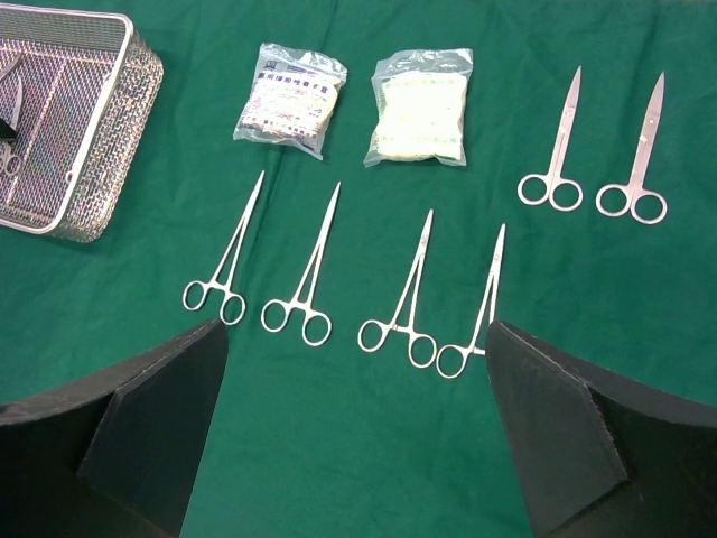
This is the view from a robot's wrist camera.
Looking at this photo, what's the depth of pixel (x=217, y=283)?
444 mm
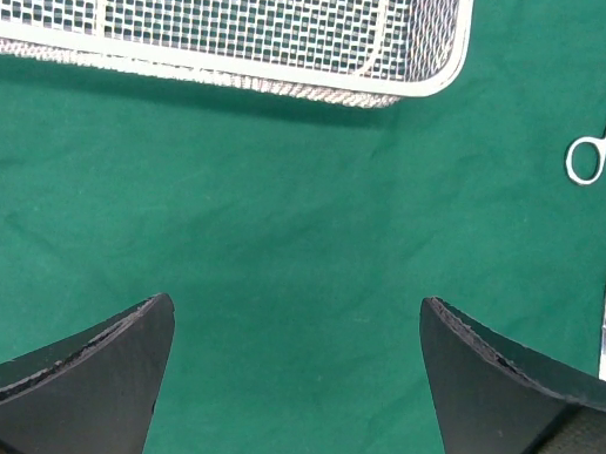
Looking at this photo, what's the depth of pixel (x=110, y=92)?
259 mm
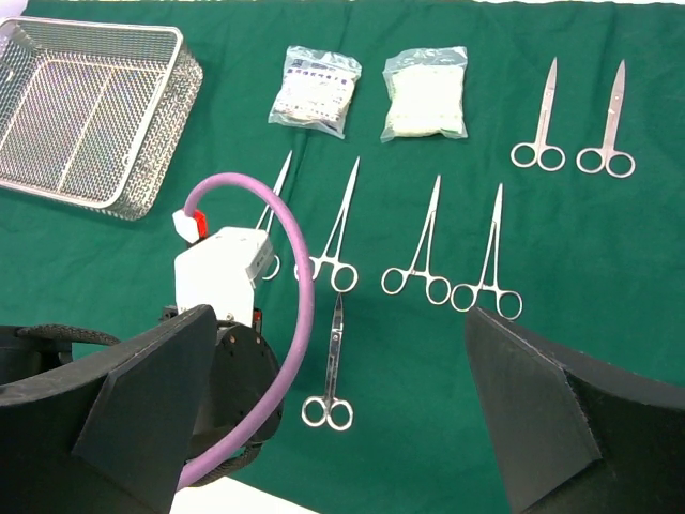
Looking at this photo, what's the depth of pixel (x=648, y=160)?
407 mm
